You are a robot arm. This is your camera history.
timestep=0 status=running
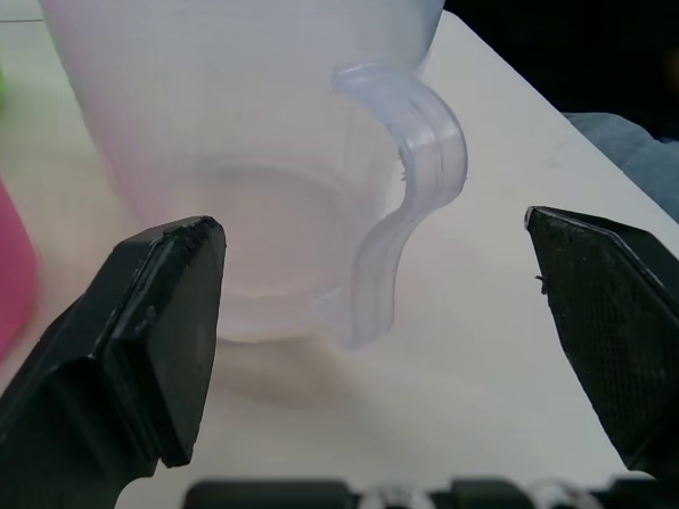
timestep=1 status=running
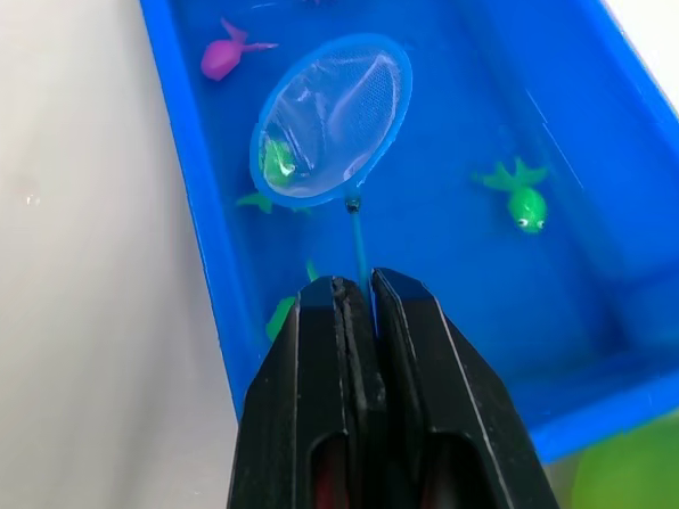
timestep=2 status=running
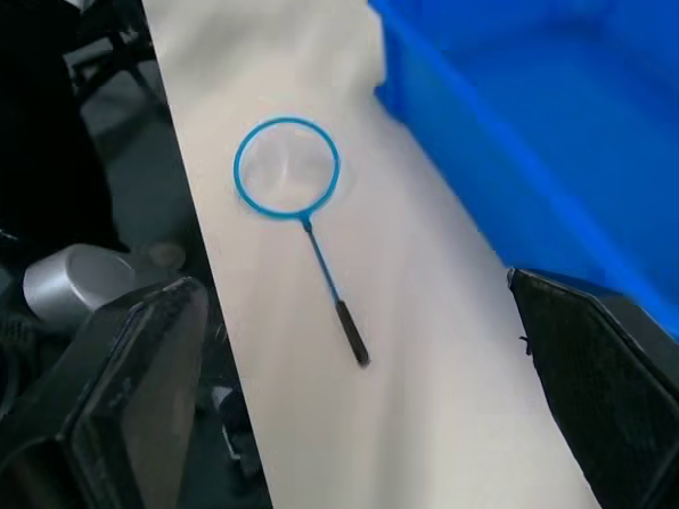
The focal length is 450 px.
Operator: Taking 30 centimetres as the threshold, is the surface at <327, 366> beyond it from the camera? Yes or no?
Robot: no
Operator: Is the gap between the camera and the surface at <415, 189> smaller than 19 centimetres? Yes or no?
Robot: no
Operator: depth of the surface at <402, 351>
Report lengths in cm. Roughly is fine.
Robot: around 23 centimetres
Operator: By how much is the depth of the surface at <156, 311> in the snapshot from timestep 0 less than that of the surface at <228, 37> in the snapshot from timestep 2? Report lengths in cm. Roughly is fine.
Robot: 37 centimetres
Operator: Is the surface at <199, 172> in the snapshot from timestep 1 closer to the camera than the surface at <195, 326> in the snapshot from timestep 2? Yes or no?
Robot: no
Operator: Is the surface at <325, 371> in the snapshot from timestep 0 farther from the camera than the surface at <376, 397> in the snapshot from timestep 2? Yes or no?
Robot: no
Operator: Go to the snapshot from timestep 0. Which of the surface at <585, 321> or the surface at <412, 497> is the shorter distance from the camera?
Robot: the surface at <412, 497>
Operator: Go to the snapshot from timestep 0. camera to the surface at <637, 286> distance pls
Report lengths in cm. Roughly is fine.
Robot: around 6 centimetres
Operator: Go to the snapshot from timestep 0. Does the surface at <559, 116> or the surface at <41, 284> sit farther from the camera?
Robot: the surface at <559, 116>
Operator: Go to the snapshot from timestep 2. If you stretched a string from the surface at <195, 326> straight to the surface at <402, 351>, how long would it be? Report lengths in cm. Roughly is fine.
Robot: around 16 centimetres
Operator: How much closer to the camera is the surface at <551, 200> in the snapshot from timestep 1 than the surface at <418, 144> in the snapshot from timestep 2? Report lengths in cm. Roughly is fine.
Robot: 9 centimetres
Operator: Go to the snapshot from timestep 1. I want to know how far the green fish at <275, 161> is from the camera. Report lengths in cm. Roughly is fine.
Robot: around 17 centimetres
